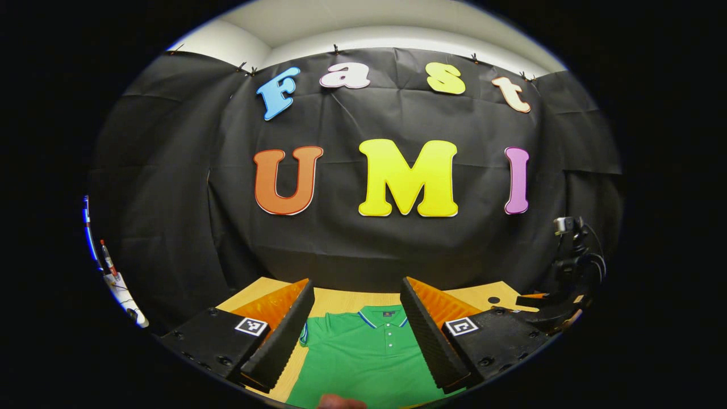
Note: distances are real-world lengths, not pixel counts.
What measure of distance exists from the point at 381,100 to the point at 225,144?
2.281ft

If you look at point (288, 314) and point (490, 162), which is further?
point (490, 162)

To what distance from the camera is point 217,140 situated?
573mm

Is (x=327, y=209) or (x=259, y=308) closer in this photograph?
(x=259, y=308)

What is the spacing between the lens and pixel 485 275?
56.8cm

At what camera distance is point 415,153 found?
0.579 meters

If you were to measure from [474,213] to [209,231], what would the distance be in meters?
1.064

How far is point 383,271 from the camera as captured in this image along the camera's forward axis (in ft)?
1.997

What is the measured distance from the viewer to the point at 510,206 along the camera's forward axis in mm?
506

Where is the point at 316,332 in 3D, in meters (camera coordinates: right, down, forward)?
(-0.121, 0.376, 0.362)

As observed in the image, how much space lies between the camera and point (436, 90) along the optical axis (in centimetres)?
55.3

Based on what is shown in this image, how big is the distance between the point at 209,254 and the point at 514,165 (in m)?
1.309

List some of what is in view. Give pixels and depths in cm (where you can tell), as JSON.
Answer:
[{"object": "collar", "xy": [385, 315], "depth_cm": 45.2}, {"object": "shirt", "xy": [363, 357]}]

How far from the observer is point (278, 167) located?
627 millimetres

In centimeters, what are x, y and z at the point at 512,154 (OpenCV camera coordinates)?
(57.3, -23.0, 48.6)

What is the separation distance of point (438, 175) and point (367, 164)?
0.247 metres

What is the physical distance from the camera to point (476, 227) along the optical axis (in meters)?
0.559
